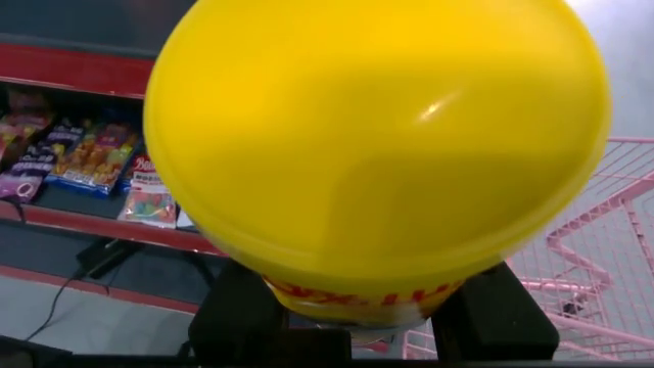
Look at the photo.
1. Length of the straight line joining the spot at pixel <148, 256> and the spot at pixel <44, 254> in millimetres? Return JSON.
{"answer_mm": 328}
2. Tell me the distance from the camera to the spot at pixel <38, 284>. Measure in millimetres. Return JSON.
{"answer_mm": 1112}
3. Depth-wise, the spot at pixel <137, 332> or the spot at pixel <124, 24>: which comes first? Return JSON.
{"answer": "spot at pixel <124, 24>"}
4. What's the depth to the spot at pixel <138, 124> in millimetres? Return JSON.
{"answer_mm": 826}
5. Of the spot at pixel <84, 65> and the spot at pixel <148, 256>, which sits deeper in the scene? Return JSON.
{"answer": "spot at pixel <148, 256>"}
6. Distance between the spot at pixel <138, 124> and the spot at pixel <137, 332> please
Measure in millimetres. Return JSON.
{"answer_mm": 660}
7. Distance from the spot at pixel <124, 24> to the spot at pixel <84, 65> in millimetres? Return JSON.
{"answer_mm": 68}
